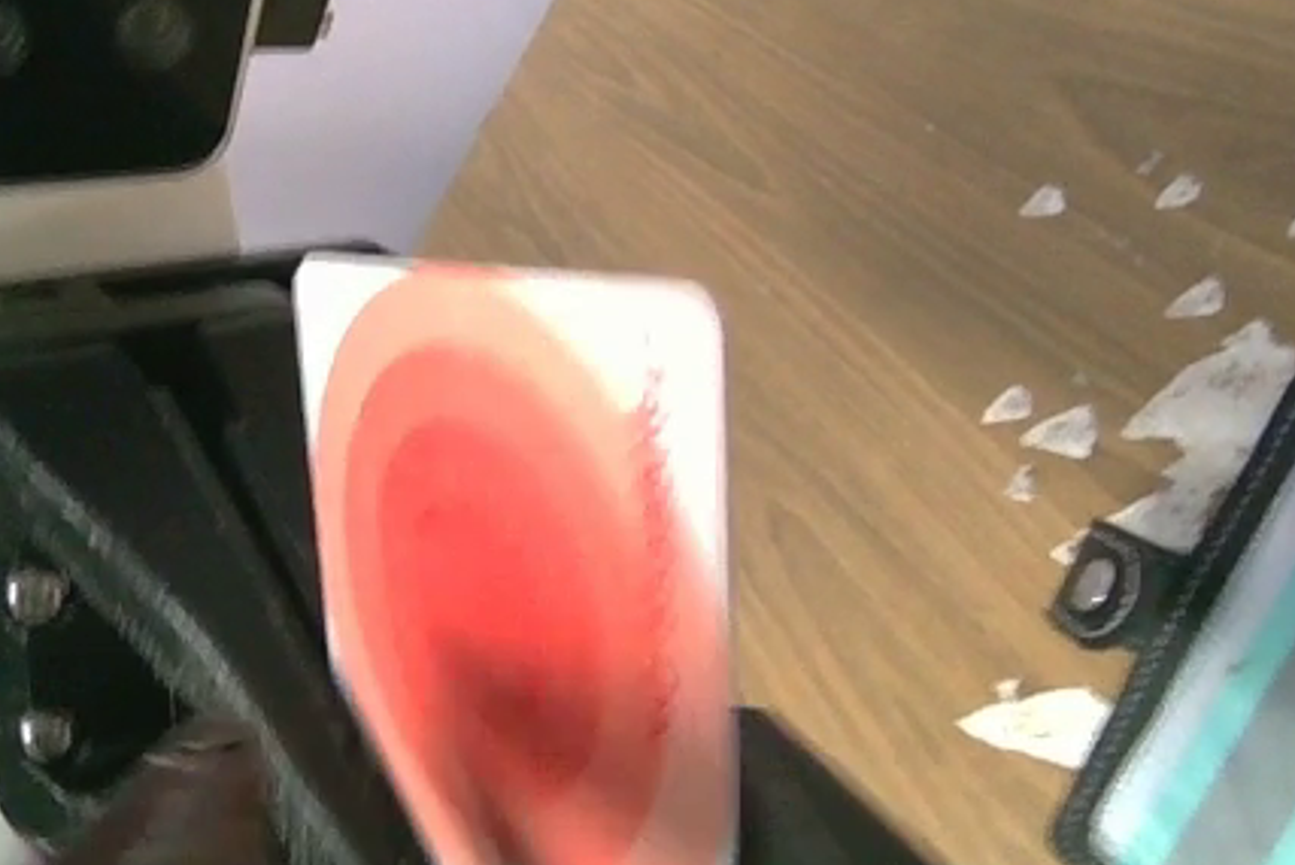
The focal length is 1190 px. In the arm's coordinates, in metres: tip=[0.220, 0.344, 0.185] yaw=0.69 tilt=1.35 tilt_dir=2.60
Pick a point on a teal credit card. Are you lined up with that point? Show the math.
Teal credit card: pixel (1272, 805)
Spot straight below the gripper: (483, 777)
Offset right in the image: about -0.010 m, after correcting for the viewing angle (in raw pixels, the point is right of the landing spot)
Offset up in the image: about 0.034 m, after correcting for the viewing angle (in raw pixels, the point is below the landing spot)
Image right, in the arm's axes = (cos(yaw), sin(yaw)) = (cos(0.69), sin(0.69)) = (0.771, 0.637)
Image up, in the arm's axes = (-sin(yaw), cos(yaw)) = (-0.637, 0.771)
Move = offset right * image right + offset up * image up = -0.010 * (0.771, 0.637) + 0.034 * (-0.637, 0.771) = (-0.029, 0.020) m
Target = tip + move = (0.220, 0.344) + (-0.029, 0.020) = (0.191, 0.364) m
Length of the move = sqrt((-0.029)^2 + 0.020^2) = 0.035 m
Lined up (within 0.02 m)? 0.035 >= 0.02, so no
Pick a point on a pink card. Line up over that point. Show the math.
Pink card: pixel (517, 426)
Spot straight below the gripper: (483, 777)
Offset right in the image: about 0.023 m
Offset up in the image: about 0.014 m
Image right, in the arm's axes = (cos(yaw), sin(yaw)) = (cos(0.69), sin(0.69)) = (0.771, 0.637)
Image up, in the arm's axes = (-sin(yaw), cos(yaw)) = (-0.637, 0.771)
Move = offset right * image right + offset up * image up = 0.023 * (0.771, 0.637) + 0.014 * (-0.637, 0.771) = (0.009, 0.025) m
Target = tip + move = (0.220, 0.344) + (0.009, 0.025) = (0.229, 0.369) m
Length of the move = sqrt(0.009^2 + 0.025^2) = 0.027 m
Already lined up (within 0.02 m)? 0.027 >= 0.02, so no
